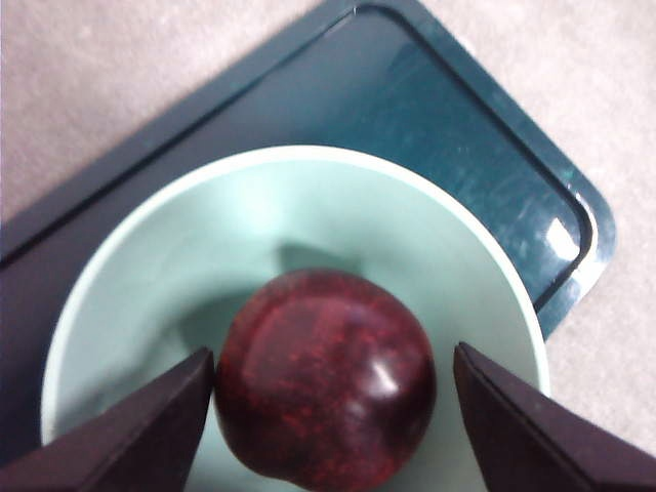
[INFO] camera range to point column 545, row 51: 0.228m
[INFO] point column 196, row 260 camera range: 0.144m
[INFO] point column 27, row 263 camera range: 0.159m
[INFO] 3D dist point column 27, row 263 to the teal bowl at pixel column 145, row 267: 0.064m
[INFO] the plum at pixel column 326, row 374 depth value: 0.102m
